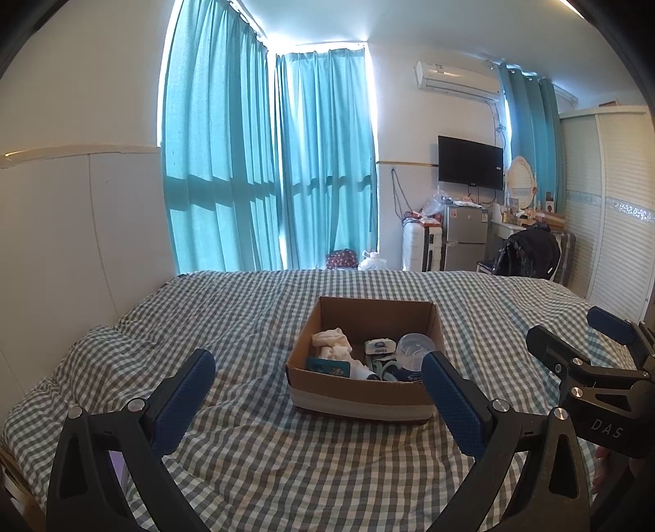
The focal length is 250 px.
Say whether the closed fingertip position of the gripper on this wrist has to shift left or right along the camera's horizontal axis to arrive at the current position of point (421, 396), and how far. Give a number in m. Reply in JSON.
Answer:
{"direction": "right", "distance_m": 0.132}

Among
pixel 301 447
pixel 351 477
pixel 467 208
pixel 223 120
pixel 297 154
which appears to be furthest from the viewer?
pixel 297 154

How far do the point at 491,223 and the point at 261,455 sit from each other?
2.483 metres

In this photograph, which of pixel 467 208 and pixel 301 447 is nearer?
pixel 301 447

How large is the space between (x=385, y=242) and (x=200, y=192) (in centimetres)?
171.5

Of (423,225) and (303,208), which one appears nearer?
(423,225)

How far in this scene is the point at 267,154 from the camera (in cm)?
193.4

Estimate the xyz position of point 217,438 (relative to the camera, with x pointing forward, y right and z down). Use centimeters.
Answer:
(29.0, -14.5, 22.8)

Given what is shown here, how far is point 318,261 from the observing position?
2565 mm

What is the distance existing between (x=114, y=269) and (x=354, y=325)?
66.6cm

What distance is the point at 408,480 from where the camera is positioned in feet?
0.726

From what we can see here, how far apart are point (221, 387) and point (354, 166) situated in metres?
2.268

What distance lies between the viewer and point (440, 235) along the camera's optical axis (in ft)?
5.862

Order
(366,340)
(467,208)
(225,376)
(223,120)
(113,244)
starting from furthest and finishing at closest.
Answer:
(467,208), (223,120), (113,244), (366,340), (225,376)

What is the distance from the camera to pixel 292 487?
0.230 meters

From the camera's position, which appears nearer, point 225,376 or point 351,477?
point 351,477

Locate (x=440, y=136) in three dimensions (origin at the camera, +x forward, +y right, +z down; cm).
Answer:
(177.9, 108.7, -128.5)

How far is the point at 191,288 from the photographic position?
732mm

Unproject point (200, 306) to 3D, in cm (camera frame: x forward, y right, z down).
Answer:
(63.7, -32.4, 7.1)

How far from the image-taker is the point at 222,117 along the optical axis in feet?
3.764

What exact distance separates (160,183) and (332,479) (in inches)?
37.70

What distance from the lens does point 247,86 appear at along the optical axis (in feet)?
4.390

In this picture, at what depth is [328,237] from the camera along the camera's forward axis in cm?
247.9

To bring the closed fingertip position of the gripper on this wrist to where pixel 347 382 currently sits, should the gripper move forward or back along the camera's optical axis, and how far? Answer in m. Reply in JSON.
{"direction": "forward", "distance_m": 0.163}

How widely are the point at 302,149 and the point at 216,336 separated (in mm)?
2133

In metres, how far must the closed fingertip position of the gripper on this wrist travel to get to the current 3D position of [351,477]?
0.239

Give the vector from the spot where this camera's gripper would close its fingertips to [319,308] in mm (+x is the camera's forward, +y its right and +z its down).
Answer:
(338, 3, 18)
